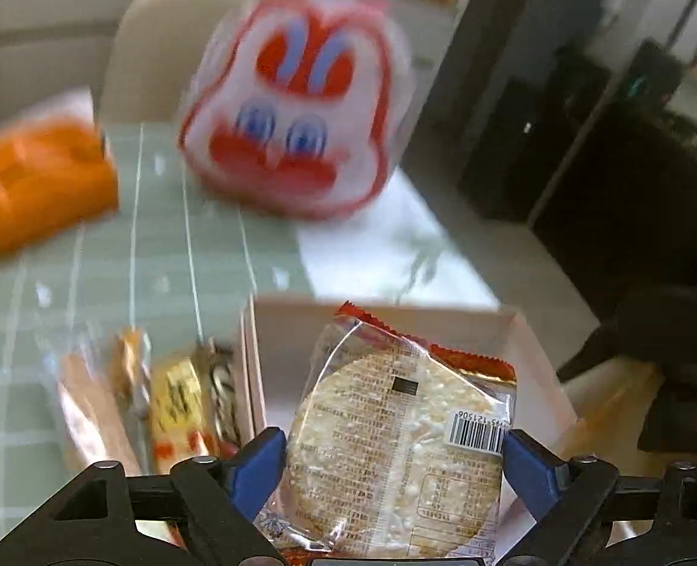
what is distance of the orange packet at [30, 189] to the camera
Answer: Around 0.30m.
which one is more distant the white box at [296, 344] or the spot at [561, 218]
Answer: The spot at [561, 218] is further.
What distance is there between the spot at [349, 406] and the spot at [538, 129]?
Answer: 2.12m or so.
please estimate depth for the spot at [552, 293]
Answer: I'd estimate 1.92m.
